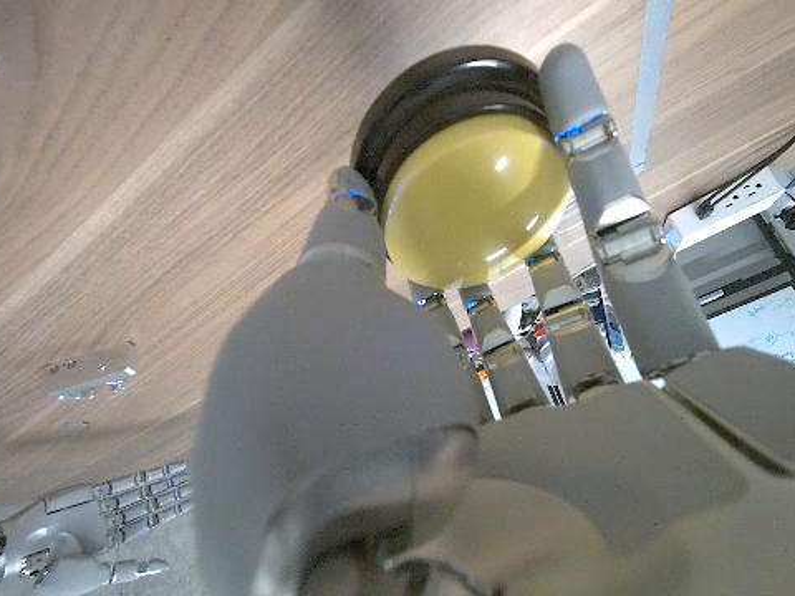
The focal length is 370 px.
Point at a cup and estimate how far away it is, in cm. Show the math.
Pixel: (90, 368)
Edges: (39, 384), (137, 365)
Size in the image = sqrt((137 - 39)^2 + (384 - 365)^2) = 100 px
Actual size ≈ 9.8 cm
Depth = focal length * actual size / size in the image = 370 * 9.8 / 100 = 36.3 cm
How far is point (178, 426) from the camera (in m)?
0.678
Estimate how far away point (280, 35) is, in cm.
17.9
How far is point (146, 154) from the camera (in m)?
0.208
